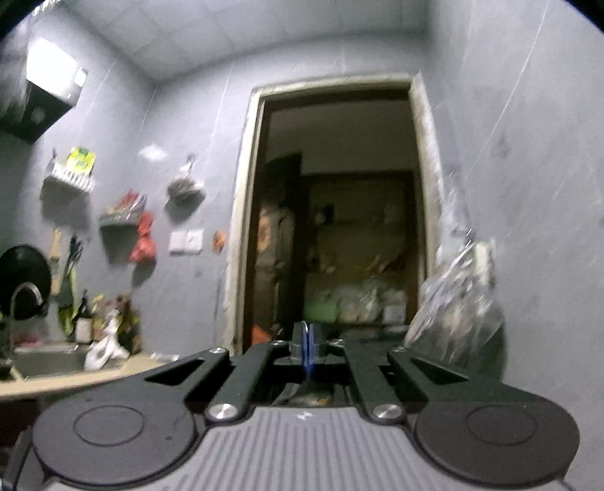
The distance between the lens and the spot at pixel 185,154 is 1.19m.
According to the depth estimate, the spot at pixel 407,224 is 2.14m from the camera.
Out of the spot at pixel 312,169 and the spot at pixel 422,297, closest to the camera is the spot at pixel 422,297.
